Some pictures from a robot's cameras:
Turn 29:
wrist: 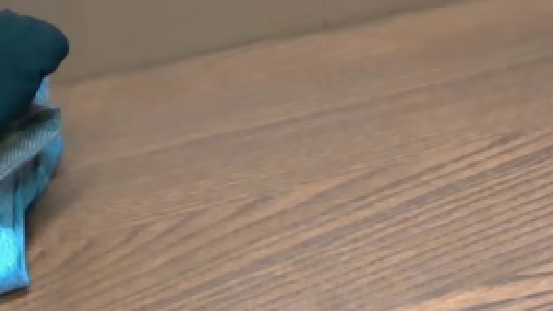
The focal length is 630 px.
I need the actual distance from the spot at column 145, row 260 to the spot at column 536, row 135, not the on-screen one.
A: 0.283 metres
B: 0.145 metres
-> A: 0.283 metres
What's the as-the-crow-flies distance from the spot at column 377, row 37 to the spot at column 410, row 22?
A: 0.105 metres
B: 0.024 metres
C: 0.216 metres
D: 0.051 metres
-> D: 0.051 metres
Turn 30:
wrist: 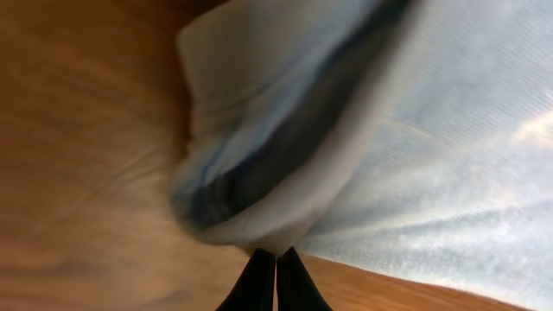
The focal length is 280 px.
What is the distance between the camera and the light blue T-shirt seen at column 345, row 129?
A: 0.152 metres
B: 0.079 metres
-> B: 0.079 metres
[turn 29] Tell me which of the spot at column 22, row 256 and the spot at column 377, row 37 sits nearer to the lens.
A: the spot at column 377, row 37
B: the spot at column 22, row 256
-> B: the spot at column 22, row 256
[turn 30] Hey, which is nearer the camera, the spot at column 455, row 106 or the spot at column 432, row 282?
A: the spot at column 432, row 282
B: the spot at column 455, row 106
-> B: the spot at column 455, row 106
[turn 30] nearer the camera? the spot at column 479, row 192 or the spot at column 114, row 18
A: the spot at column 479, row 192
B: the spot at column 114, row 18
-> B: the spot at column 114, row 18
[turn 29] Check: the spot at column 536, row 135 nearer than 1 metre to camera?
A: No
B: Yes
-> B: Yes
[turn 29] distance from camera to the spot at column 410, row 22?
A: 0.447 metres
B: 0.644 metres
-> B: 0.644 metres
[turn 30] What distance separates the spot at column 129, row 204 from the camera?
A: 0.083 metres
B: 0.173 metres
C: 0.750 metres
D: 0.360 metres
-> A: 0.083 metres
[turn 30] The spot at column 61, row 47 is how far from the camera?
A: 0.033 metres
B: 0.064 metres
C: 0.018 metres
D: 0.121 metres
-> B: 0.064 metres
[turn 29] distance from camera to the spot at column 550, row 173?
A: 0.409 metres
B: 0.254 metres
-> A: 0.409 metres
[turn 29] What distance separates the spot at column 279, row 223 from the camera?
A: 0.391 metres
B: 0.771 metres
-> A: 0.391 metres
